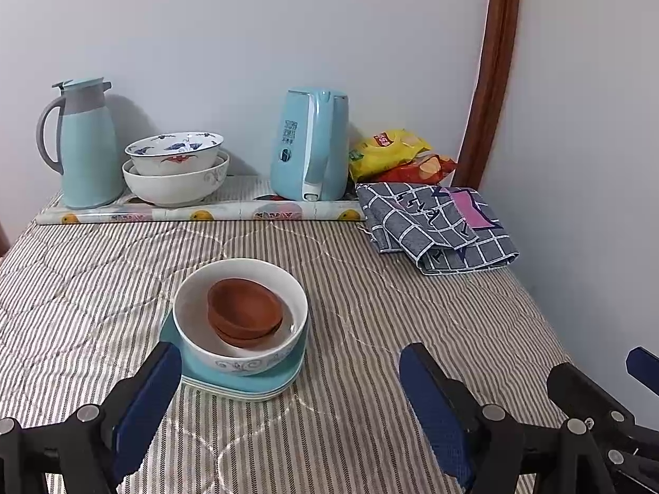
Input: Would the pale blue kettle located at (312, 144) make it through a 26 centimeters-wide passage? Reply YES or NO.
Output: YES
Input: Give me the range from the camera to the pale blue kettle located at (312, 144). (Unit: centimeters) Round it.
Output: 46 centimeters
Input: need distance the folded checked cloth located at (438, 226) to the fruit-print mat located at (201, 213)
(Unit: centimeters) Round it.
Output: 39 centimeters
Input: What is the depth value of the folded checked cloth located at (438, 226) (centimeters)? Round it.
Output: 50 centimeters
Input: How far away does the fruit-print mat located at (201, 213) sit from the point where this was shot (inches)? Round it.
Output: 20 inches
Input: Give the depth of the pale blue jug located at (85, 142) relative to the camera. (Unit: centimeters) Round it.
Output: 45 centimeters
